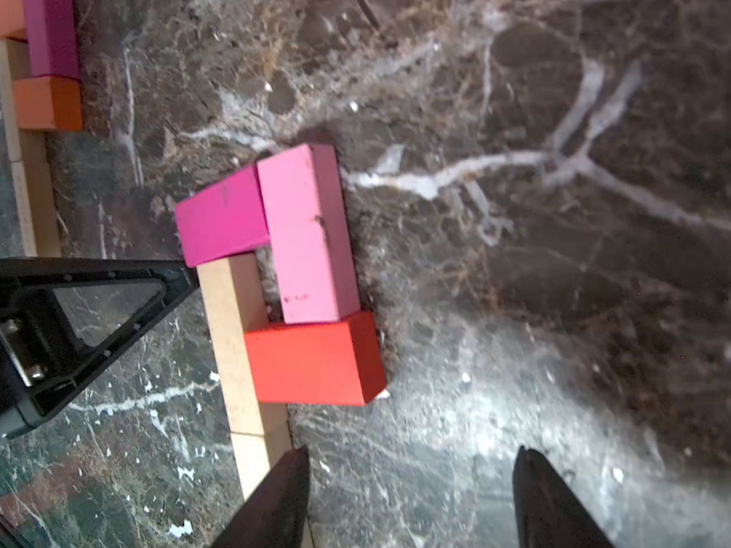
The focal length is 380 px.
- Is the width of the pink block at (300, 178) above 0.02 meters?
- yes
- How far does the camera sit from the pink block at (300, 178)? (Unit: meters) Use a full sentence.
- The range from the camera to the pink block at (300, 178) is 0.14 meters.
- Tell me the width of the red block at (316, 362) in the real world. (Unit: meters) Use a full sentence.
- The span of the red block at (316, 362) from edge to edge is 0.03 meters.
